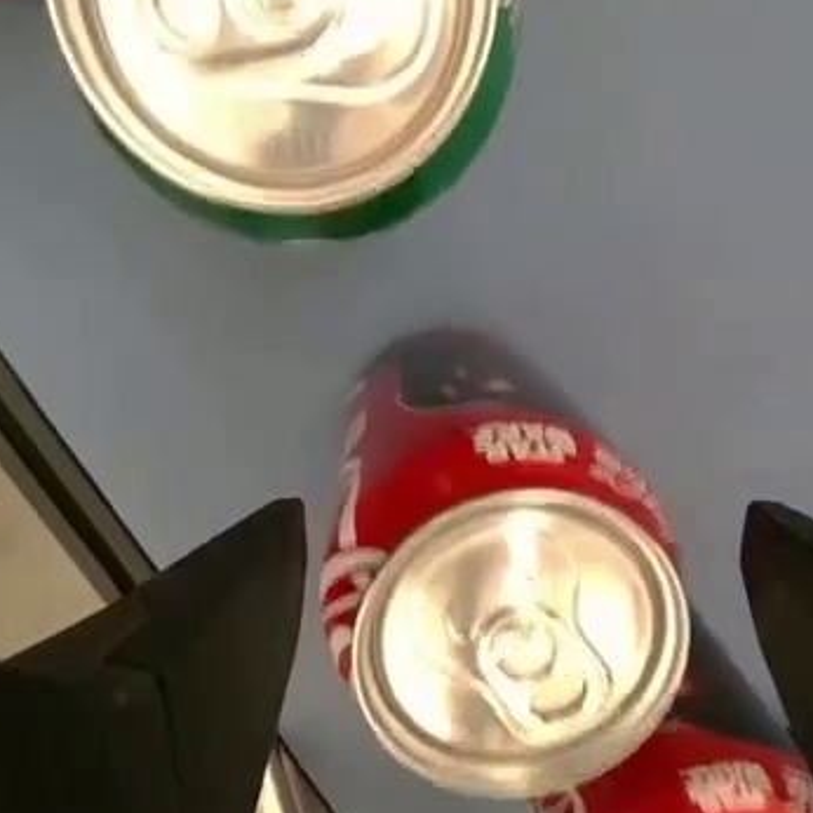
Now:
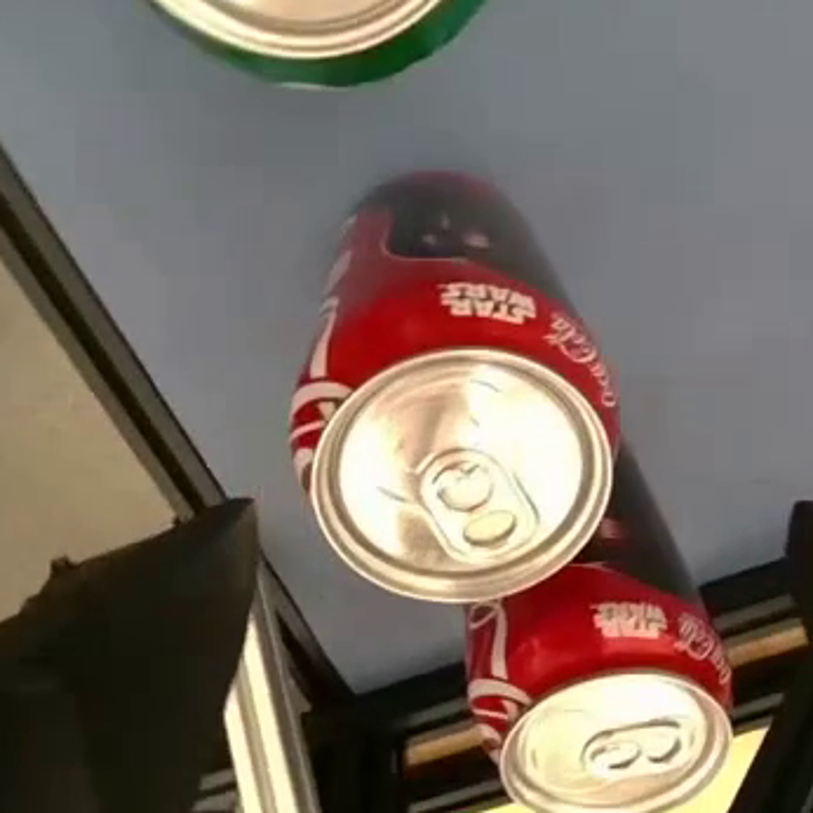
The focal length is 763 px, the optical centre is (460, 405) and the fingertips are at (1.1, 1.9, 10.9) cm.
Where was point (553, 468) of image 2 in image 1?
[620, 618]
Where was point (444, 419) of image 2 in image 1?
[492, 576]
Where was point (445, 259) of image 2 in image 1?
[469, 404]
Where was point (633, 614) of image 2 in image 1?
[730, 777]
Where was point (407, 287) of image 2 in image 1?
[433, 437]
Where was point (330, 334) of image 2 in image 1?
[356, 498]
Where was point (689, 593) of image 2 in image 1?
[784, 742]
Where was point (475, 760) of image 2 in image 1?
out of view
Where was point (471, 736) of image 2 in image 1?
out of view
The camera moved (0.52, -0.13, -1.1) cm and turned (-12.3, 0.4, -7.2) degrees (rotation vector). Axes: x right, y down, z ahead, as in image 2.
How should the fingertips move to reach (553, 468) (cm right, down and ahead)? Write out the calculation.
Same point in image 1: (620, 618)
Lens distortion: small
Corrected for the turn = (620, 618) rotated by (12.3, -0.4, 7.2) degrees = (592, 466)
Shift in x = 592 - 553 = 39 px
Pixels from centre = 592 - 460 = 132 px
Depth = (focal length · move right - pixels from centre · move ahead) / shift = (763 · 0.52 - 132 · (-1.1)) / 39 = (396.76 - (-145.2)) / 39 = 541.96 / 39 = 13.9 cm
Right of the camera = (x - centre x) · depth / focal length = (553 - 460) · 13.9 / 763 = 1.7 cm
Down from the camera = (y - centre y) · depth / focal length = (468 - 405) · 13.9 / 763 = 1.1 cm
From the fingertips = (right, down, depth) - fingertips = (1.7, 1.1, 13.9) - (1.1, 1.9, 10.9) = (0.6, -0.8, 3.0) cm
Is that point where the fingertips would close? no
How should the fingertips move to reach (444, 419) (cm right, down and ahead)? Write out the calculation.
Same point in image 1: (492, 576)
Lens distortion: small
Corrected for the turn = (492, 576) rotated by (12.3, -0.4, 7.2) degrees = (475, 412)
Shift in x = 475 - 444 = 31 px
Pixels from centre = 475 - 460 = 15 px
Depth = (focal length · move right - pixels from centre · move ahead) / shift = (763 · 0.52 - 15 · (-1.1)) / 31 = (396.76 - (-16.5)) / 31 = 413.26 / 31 = 13.3 cm
Right of the camera = (x - centre x) · depth / focal length = (444 - 460) · 13.3 / 763 = -0.3 cm
Down from the camera = (y - centre y) · depth / focal length = (419 - 405) · 13.3 / 763 = 0.2 cm
From the fingertips = (right, down, depth) - fingertips = (-0.3, 0.2, 13.3) - (1.1, 1.9, 10.9) = (-1.4, -1.7, 2.4) cm
Is that point where the fingertips would close? no
